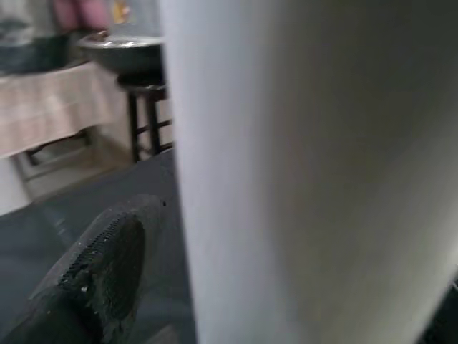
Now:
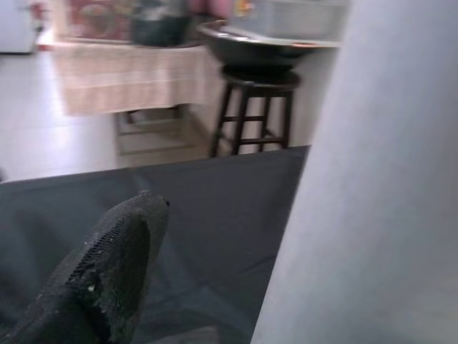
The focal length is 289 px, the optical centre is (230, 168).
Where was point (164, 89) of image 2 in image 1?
[62, 116]
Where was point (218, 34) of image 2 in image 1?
[103, 45]
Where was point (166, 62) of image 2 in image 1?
[54, 87]
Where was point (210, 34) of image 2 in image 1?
[94, 47]
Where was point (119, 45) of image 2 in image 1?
out of view
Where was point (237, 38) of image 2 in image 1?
[123, 45]
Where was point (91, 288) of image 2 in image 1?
on the gripper
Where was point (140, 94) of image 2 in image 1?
[35, 129]
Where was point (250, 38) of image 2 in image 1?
[135, 42]
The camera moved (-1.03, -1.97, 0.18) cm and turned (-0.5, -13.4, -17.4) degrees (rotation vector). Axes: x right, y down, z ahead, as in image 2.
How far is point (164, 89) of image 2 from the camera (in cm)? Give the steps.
In image 1: (62, 116)
Lens distortion: small
With the camera's turn undone = (62, 116) rotated by (0.5, 13.4, 17.4) degrees = (162, 84)
Disparity in y = 84 − 89 = -5 px, too small to triangulate
Estimated depth ≈ 101.3 cm
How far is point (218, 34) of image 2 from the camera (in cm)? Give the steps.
In image 1: (103, 45)
Lens distortion: small
With the camera's turn undone = (103, 45) rotated by (0.5, 13.4, 17.4) degrees = (216, 28)
Disparity in y = 28 − 34 = -6 px, too small to triangulate
Estimated depth ≈ 87.7 cm
